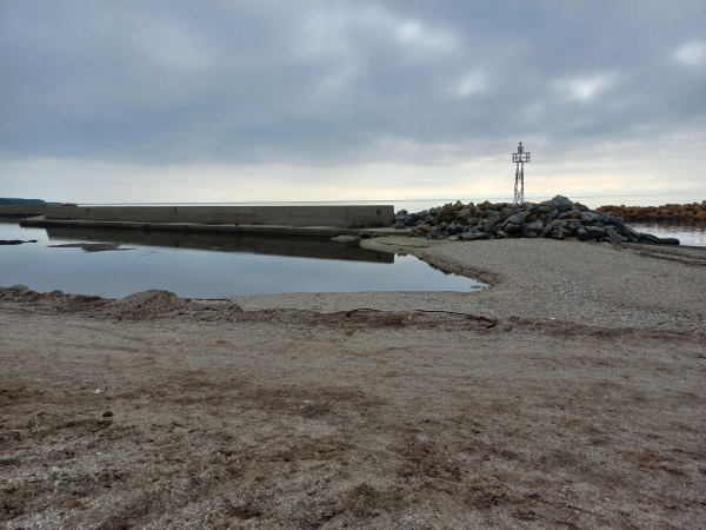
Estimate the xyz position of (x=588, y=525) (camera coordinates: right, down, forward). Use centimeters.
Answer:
(106, 118, 194)

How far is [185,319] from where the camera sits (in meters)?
6.78

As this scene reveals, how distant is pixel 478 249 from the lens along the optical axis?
54.3ft

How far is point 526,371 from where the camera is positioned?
13.9 ft

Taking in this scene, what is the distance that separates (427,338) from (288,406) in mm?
2722

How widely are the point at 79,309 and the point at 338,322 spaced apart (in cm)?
465

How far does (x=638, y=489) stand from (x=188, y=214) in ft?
115

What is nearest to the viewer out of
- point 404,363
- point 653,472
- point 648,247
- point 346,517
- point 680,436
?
point 346,517

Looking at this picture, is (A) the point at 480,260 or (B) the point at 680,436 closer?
(B) the point at 680,436

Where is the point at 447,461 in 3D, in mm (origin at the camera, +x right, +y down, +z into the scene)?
(546, 1130, 2484)

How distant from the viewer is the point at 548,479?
2318 millimetres

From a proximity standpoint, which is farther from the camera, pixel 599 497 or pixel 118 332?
pixel 118 332

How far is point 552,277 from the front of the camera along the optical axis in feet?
33.3

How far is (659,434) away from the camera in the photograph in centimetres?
288

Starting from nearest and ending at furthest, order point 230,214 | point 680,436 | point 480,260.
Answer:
point 680,436 → point 480,260 → point 230,214

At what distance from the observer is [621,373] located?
13.5 ft

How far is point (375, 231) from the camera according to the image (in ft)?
78.2

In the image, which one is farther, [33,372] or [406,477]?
[33,372]

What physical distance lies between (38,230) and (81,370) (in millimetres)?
38210

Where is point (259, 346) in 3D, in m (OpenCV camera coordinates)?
(-1.14, 0.99, 5.23)

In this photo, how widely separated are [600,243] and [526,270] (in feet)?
27.1

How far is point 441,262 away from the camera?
49.6 ft

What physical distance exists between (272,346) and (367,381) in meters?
1.69
